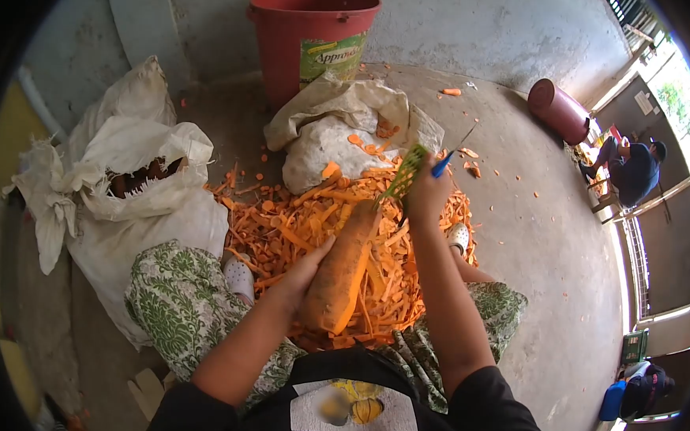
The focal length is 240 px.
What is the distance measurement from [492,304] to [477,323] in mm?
151

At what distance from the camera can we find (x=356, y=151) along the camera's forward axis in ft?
2.624

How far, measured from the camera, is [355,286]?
28.9 centimetres

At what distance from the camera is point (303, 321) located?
276 mm

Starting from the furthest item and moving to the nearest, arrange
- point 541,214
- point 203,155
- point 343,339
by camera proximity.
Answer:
point 541,214 → point 343,339 → point 203,155

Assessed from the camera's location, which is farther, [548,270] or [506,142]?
[506,142]

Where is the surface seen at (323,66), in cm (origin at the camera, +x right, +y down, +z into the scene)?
(-7.5, -49.5, 69.7)

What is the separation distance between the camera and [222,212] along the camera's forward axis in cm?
69.2

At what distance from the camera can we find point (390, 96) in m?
0.828

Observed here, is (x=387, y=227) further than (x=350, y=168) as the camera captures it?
No

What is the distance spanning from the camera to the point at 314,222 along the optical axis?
65.8 cm

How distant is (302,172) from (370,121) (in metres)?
0.341

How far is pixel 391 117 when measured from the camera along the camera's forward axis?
35.49 inches

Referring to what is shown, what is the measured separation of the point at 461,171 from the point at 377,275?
0.765 meters

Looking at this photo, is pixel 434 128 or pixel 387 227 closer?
pixel 387 227

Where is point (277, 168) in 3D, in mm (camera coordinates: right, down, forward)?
(-253, -177, 878)

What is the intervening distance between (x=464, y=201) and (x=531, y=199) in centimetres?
60.5

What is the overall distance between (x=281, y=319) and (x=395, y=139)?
81.5cm

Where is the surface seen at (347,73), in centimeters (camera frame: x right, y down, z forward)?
(0.4, -52.5, 79.1)

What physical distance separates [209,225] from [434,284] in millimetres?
554

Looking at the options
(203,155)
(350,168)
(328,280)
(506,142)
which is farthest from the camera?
(506,142)

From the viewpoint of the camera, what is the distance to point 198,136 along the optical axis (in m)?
0.417

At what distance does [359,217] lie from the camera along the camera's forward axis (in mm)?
343
